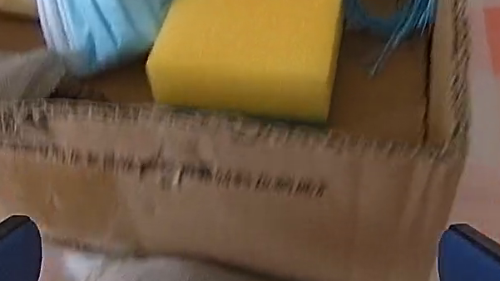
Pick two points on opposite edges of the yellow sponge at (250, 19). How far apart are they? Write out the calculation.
Actual size ≈ 6.9 cm
Edge pixels: (168, 11), (341, 28)
Apparent size = √((341 - 168)² + (28 - 11)²) = 174 px
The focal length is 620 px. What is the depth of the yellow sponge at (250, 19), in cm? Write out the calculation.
Depth = focal length · actual size / apparent size = 620 · 6.9 / 174 = 24.6 cm
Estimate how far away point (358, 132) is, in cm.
23.6
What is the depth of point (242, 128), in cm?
15.4
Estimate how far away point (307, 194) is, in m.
0.162
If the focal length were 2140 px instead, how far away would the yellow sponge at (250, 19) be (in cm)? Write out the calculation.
Depth = focal length · actual size / apparent size = 2140 · 6.9 / 174 = 84.9 cm
